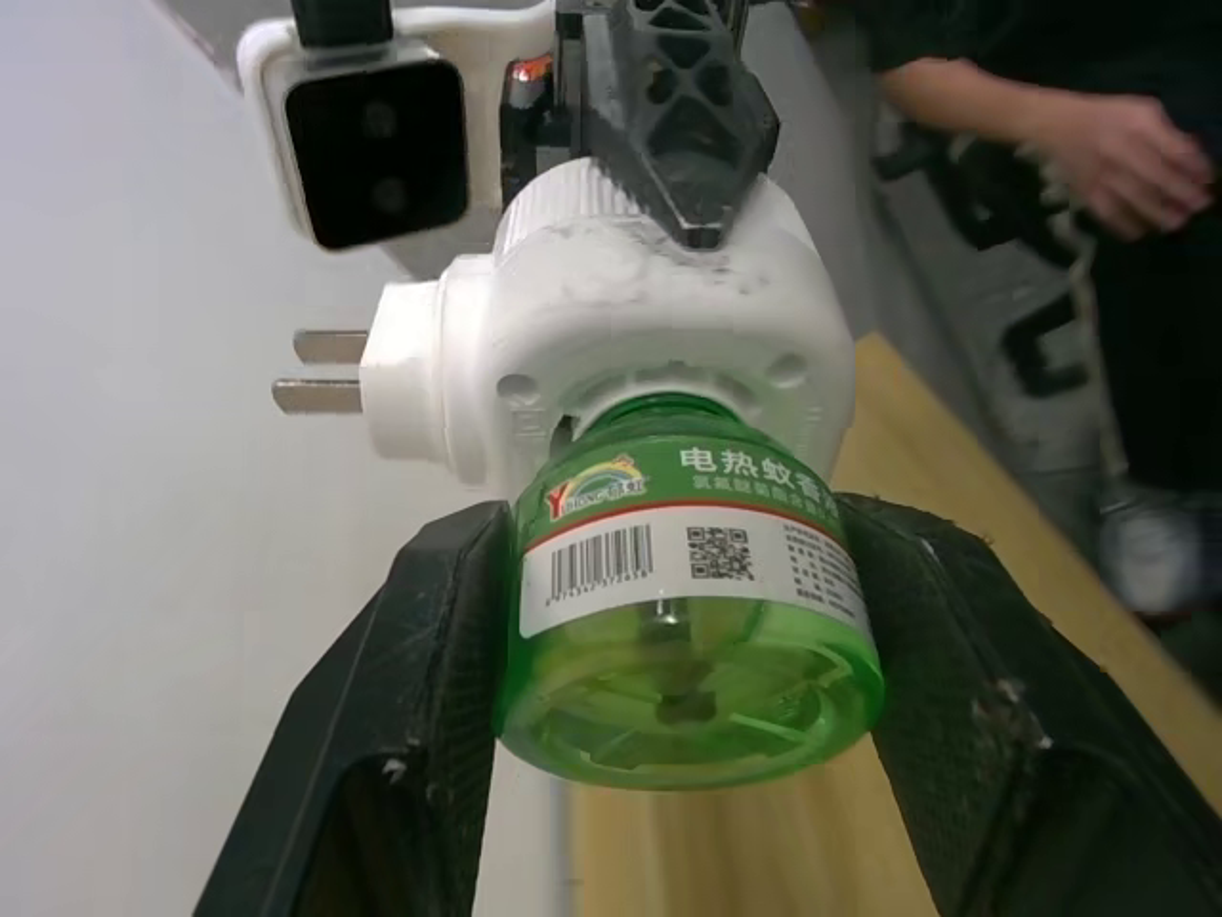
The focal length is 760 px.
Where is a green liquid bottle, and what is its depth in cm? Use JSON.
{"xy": [694, 648], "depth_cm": 7.0}
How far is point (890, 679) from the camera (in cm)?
7.5
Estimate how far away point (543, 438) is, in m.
0.105
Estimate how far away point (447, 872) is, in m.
0.063
